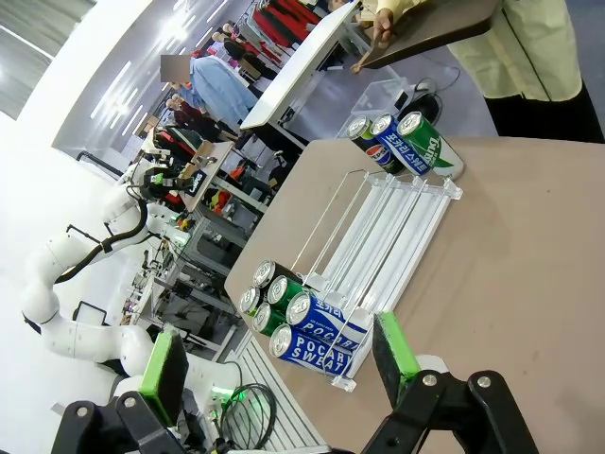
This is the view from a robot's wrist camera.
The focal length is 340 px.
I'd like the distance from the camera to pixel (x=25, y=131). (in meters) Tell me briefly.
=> Close to 3.06 m.
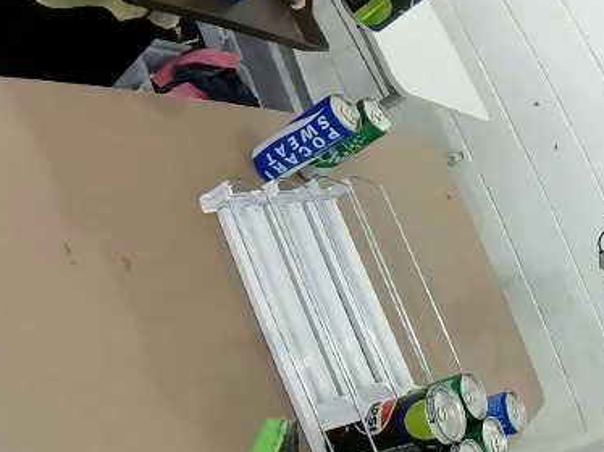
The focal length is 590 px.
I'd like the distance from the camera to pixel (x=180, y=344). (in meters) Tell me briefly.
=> Close to 0.50 m.
